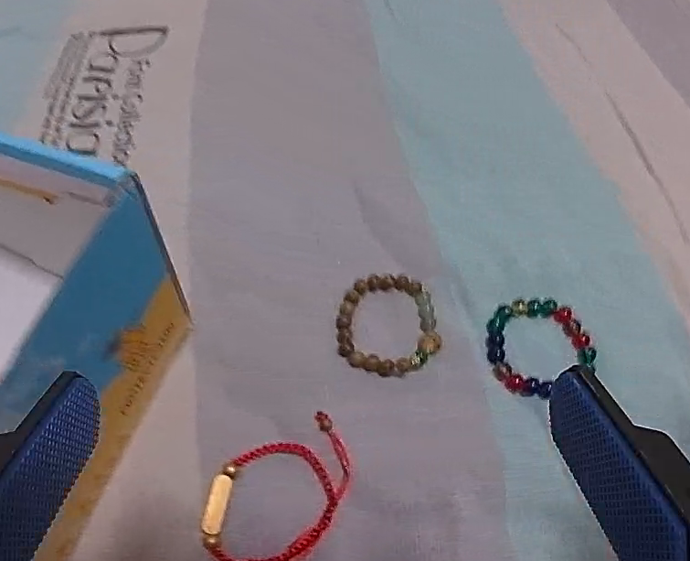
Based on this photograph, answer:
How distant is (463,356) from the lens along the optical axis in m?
0.30

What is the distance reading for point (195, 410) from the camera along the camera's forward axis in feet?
0.89

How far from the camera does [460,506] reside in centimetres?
25.6

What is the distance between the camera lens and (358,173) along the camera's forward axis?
1.197 feet

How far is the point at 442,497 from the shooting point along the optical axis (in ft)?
0.85

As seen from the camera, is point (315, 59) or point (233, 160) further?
point (315, 59)

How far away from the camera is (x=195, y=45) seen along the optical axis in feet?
1.43

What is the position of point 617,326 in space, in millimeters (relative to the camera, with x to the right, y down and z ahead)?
(164, 30, 311)

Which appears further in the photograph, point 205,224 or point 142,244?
point 205,224

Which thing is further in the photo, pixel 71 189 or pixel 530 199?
pixel 530 199

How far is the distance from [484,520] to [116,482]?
0.18 meters

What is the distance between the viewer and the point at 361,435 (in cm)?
27.1

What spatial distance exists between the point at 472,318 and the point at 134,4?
43.2 cm

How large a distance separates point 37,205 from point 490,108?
12.93 inches

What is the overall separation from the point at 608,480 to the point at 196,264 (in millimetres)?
269

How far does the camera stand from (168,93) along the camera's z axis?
401 millimetres

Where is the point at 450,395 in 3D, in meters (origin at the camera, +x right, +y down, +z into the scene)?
(0.055, 0.060, 0.285)

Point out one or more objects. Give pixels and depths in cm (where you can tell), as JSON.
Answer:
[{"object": "red cord", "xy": [277, 517]}, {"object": "bed", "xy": [509, 82], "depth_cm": 43.1}]
